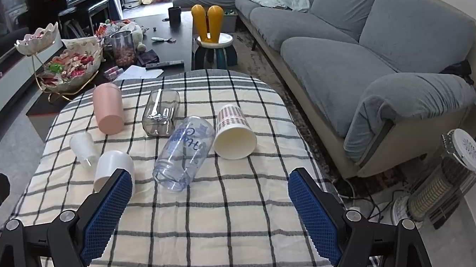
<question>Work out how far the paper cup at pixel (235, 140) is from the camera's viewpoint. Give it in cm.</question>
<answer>About 36.1 cm</answer>
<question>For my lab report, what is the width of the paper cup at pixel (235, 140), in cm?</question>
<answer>About 6.5 cm</answer>
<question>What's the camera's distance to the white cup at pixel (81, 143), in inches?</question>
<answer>About 14.1 in</answer>
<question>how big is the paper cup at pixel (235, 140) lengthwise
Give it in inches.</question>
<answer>About 3.8 in</answer>
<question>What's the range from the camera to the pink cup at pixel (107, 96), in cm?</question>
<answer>About 44.1 cm</answer>
